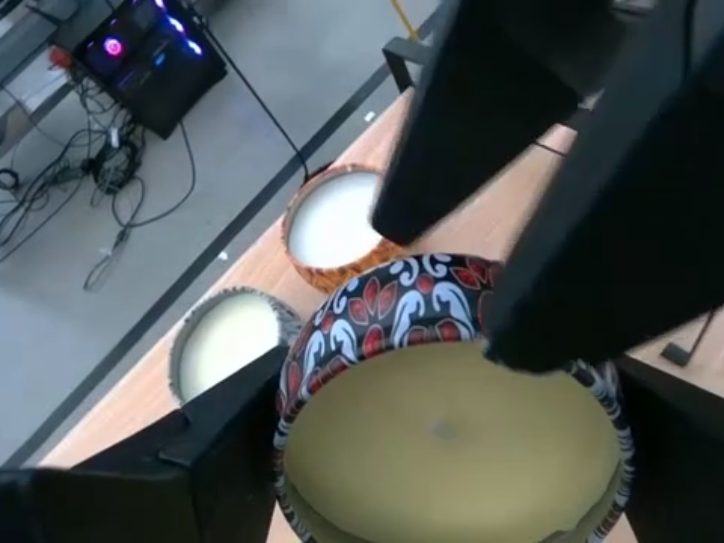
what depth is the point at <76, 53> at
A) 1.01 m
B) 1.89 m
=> B
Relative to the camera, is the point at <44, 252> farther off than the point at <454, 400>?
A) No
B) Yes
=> B
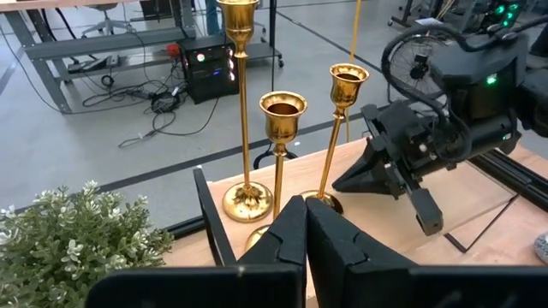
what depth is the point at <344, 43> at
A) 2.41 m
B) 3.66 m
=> B
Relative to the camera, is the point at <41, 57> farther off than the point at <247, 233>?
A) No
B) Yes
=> B
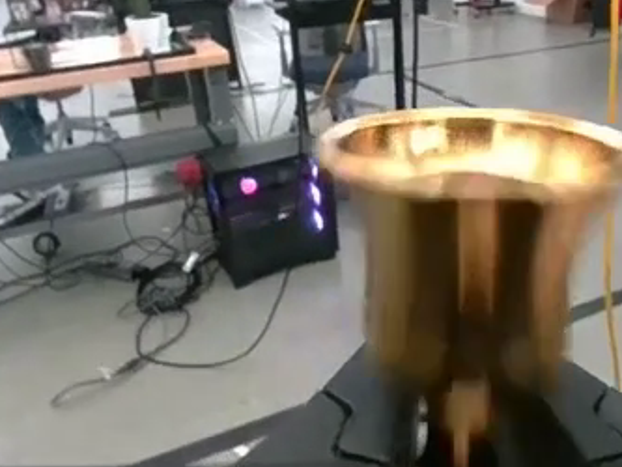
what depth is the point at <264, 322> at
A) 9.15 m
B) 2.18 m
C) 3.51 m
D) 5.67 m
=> B
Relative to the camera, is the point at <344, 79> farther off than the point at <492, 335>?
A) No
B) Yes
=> B
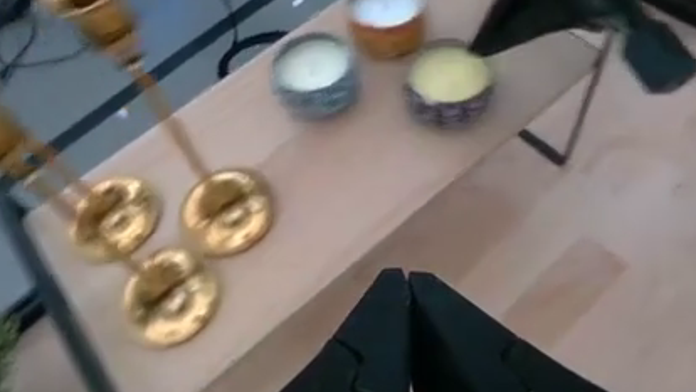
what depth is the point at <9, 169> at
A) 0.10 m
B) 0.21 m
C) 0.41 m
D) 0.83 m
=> B
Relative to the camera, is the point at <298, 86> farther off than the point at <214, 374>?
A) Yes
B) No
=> A
